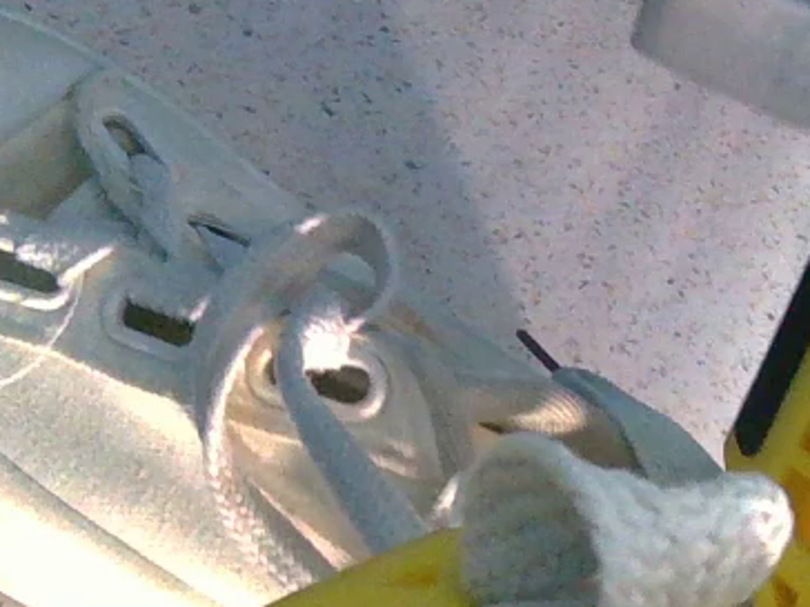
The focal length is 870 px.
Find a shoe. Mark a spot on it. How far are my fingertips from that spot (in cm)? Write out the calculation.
Where the fingertips would meet: pixel (485, 588), depth ~ 9.3 cm
Shoe: pixel (145, 387), depth ~ 15.0 cm
Forward = object depth - fingertip depth = 15.0 - 9.3 = 5.7 cm
Right of the fingertips ~ -5.8 cm
Down from the fingertips ~ -1.4 cm
Straight-line distance = sqrt(forward**2 + right**2 + down**2) = sqrt(5.7**2 + (-5.8)**2 + (-1.4)**2) = 8.3 cm
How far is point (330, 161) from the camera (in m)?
0.267
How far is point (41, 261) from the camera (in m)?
0.155
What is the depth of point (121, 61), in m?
0.252
